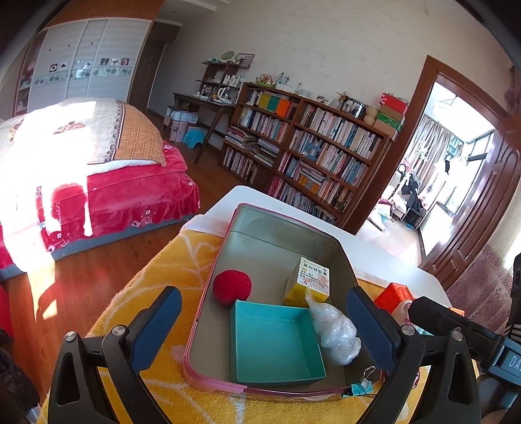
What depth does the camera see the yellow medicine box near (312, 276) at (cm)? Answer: 23.6
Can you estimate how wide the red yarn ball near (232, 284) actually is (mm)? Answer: 40
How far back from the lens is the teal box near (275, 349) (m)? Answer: 0.180
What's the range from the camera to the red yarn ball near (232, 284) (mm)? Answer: 199
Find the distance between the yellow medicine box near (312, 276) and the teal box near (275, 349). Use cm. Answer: 9.8
